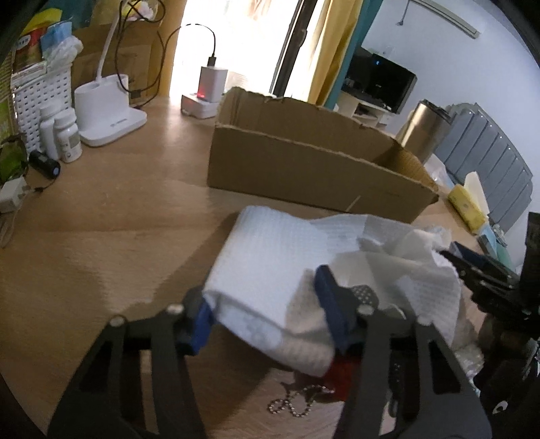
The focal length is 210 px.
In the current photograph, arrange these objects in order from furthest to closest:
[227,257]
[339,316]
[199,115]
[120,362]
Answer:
[199,115]
[227,257]
[339,316]
[120,362]

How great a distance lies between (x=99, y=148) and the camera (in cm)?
18.4

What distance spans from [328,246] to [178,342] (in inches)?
5.02

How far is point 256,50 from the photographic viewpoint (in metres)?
1.08

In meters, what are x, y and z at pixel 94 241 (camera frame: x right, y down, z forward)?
(-0.134, 0.018, 0.117)

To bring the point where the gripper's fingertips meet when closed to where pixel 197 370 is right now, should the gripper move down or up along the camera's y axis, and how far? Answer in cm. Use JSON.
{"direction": "down", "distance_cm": 5.1}

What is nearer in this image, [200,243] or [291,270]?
[291,270]

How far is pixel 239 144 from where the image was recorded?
14.5cm

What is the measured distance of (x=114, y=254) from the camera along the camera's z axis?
0.387ft

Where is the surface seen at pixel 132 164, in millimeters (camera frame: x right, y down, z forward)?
(-145, -57, 182)

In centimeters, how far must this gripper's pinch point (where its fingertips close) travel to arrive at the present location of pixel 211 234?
5.4

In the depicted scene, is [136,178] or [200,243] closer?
[200,243]

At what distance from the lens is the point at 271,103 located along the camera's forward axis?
22.8cm

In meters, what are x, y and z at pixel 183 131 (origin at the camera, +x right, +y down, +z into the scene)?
(-0.117, -0.118, 0.248)

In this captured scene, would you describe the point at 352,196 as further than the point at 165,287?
Yes

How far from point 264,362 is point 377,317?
0.245ft

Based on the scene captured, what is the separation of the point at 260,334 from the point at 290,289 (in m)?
0.03

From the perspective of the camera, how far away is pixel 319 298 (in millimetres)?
106

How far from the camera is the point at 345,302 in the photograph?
8.2 centimetres

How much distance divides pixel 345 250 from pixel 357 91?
1.58 m

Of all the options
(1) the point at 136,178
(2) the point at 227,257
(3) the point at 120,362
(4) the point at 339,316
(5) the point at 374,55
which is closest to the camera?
(3) the point at 120,362

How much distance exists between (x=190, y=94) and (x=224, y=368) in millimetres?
372

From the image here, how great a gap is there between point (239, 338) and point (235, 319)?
3.0cm

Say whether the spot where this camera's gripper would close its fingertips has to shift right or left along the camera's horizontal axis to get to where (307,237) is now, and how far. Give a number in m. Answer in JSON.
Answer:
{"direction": "right", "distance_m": 0.029}

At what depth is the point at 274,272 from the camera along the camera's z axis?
0.12m

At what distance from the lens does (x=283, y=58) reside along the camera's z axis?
0.93m

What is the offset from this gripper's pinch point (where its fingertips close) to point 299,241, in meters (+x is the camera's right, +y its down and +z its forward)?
(0.022, -0.018, 0.014)
